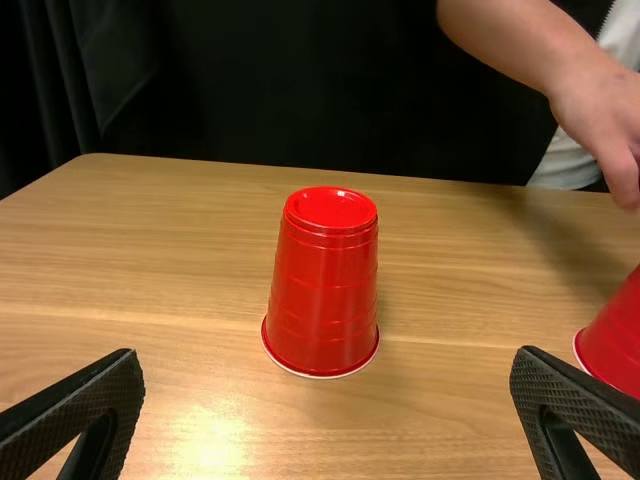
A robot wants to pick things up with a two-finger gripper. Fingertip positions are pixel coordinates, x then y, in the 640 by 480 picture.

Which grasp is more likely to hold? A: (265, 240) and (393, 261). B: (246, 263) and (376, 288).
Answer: A

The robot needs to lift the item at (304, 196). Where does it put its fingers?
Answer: [[262, 246], [393, 257]]

